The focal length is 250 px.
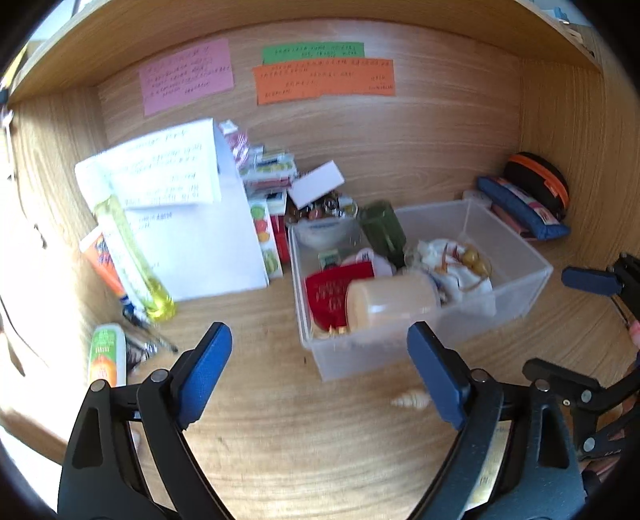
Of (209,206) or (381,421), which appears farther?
(209,206)

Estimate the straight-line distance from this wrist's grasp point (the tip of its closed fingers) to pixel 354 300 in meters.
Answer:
0.07

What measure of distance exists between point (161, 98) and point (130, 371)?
36.8cm

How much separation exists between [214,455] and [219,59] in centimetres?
45.1

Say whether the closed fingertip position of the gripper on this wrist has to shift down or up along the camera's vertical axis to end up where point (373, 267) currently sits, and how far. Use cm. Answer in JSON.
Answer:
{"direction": "up", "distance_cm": 2.6}

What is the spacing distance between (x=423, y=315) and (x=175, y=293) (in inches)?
11.90

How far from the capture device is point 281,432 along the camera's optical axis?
0.535 ft

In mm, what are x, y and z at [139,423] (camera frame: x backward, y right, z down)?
(-156, -184, 169)

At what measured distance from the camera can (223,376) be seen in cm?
20.8

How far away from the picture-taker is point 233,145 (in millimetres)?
249

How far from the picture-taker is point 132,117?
24.5 centimetres

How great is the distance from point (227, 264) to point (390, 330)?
0.687 ft

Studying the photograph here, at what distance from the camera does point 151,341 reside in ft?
0.76

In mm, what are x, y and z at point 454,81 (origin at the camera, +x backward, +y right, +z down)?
(-290, 230, -303)

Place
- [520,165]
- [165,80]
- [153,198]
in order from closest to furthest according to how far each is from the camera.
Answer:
1. [153,198]
2. [165,80]
3. [520,165]

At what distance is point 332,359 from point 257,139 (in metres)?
0.30

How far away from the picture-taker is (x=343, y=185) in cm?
38.4

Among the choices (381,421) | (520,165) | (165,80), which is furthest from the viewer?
(520,165)

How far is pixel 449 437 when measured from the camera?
13.8 centimetres

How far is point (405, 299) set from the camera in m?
0.18

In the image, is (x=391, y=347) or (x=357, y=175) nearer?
(x=391, y=347)

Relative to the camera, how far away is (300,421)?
0.562 feet

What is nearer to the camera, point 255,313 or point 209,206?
point 209,206

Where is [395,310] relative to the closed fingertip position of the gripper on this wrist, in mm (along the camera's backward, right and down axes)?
(-46, 57, 5)

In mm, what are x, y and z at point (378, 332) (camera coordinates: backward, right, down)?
(-156, 39, 50)

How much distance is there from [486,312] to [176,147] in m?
0.30

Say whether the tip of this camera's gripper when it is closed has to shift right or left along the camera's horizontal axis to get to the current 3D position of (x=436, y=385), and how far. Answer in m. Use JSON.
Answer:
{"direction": "right", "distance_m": 0.043}
